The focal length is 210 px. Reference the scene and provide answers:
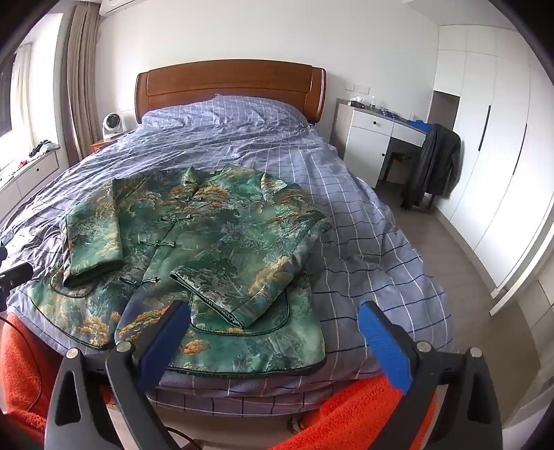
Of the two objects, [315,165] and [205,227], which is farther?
[315,165]

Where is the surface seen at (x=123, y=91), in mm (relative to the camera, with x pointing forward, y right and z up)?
(1499, -1718, 1690)

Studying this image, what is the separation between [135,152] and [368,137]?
1.779m

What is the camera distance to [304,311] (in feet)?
0.959

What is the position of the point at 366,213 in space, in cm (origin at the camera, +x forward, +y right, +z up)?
(55.9, 25.9, 7.4)

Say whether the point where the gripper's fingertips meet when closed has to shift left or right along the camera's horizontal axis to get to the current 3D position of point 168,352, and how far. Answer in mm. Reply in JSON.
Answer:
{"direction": "left", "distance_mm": 51}

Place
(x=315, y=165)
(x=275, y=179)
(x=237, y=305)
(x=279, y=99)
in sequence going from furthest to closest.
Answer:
(x=279, y=99) > (x=315, y=165) > (x=275, y=179) > (x=237, y=305)

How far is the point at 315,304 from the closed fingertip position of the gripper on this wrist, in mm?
221

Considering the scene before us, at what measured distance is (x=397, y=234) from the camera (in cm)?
49.1

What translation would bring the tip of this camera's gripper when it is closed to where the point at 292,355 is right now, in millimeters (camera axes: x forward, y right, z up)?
(105, 21, -105)

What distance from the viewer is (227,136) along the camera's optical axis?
1.106m

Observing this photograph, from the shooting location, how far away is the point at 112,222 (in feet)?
1.319

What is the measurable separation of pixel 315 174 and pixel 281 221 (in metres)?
0.424

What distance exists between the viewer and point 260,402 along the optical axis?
29.8 centimetres

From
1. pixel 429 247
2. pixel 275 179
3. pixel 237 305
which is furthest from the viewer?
pixel 429 247

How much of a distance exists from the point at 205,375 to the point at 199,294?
11.6cm

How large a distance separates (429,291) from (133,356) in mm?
464

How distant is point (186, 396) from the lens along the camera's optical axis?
10.72 inches

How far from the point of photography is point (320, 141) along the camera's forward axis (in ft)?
4.088

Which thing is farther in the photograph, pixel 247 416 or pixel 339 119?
pixel 339 119

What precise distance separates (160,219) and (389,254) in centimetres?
55.4

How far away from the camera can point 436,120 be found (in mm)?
1695

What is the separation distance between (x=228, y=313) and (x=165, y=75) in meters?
2.274

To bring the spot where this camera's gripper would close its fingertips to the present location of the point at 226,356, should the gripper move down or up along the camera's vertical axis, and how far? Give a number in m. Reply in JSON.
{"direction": "down", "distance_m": 0.108}

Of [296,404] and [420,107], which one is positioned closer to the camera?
[296,404]

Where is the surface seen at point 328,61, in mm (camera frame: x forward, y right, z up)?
(1493, 530, 1744)

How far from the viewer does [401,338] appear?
0.076 meters
